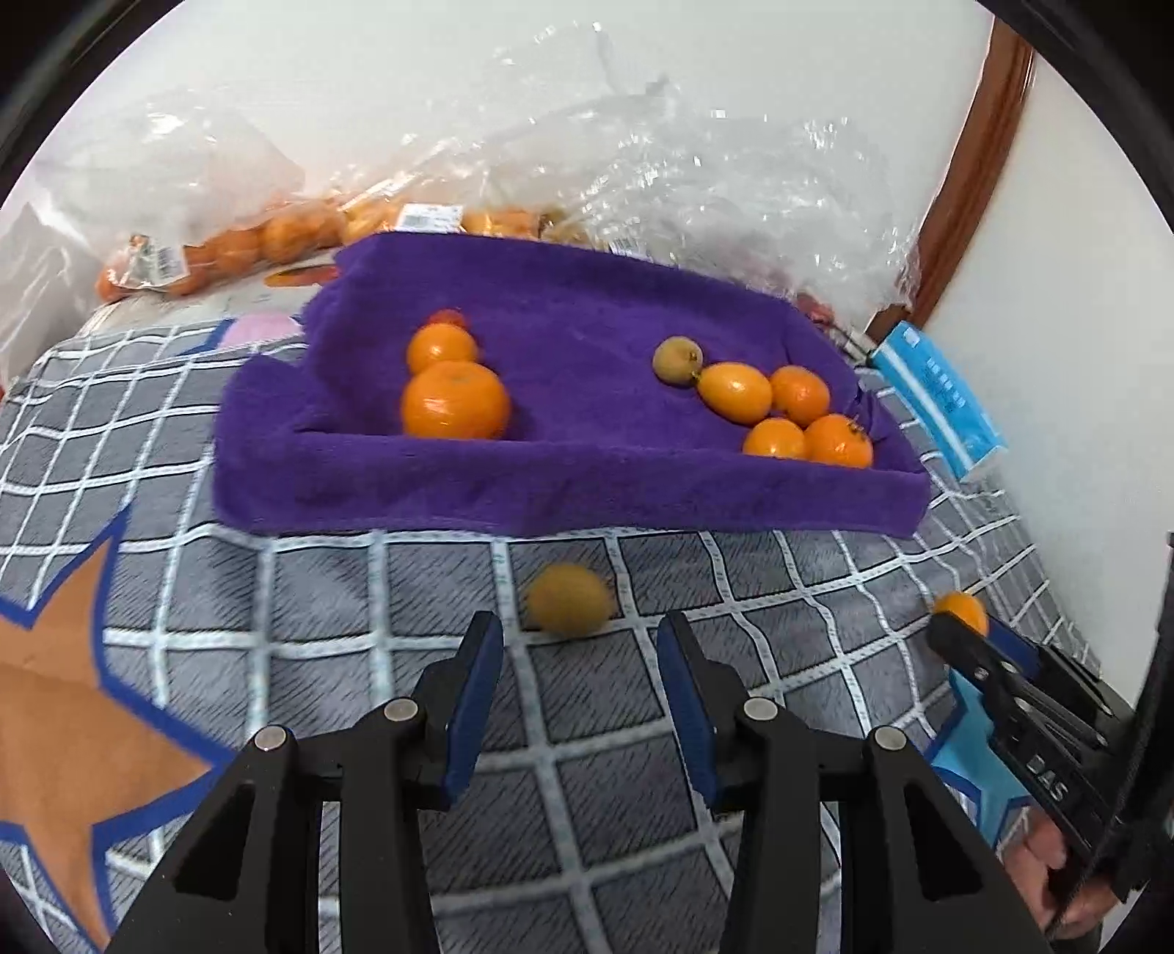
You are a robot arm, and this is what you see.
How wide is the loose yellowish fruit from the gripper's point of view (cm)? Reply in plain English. 2.9cm wide.
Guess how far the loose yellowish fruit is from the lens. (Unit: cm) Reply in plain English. I'd estimate 13.2cm.
